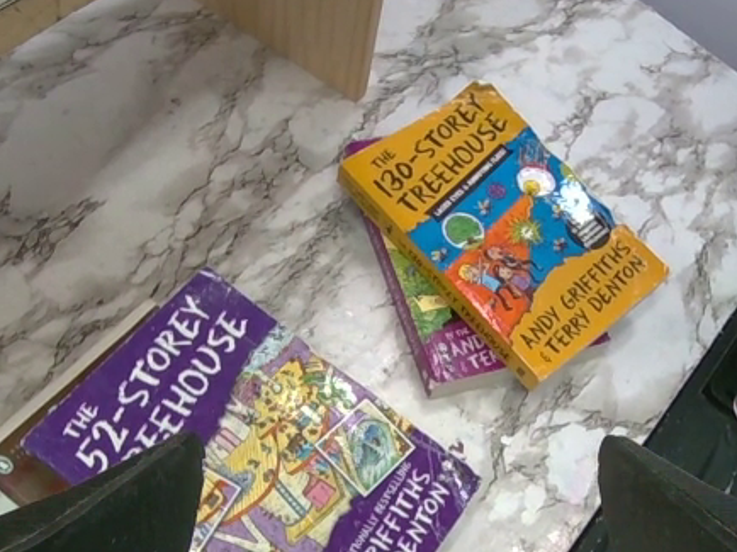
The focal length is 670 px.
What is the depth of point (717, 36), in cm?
69.7
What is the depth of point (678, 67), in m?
0.65
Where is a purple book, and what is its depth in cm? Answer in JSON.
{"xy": [331, 501], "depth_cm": 34.3}
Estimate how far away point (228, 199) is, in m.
0.46
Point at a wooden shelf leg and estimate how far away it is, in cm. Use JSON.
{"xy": [309, 2], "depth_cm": 48.2}
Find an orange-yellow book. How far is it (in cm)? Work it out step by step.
Pixel: (532, 260)
Endpoints: (410, 126), (601, 331)
Size in pixels = √((601 − 410)² + (331 − 126)²) = 280 px
Physical size ≈ 19.5 cm
Distance = focal length × physical size ÷ size in pixels = 670 × 19.5 ÷ 280 = 46.7 cm
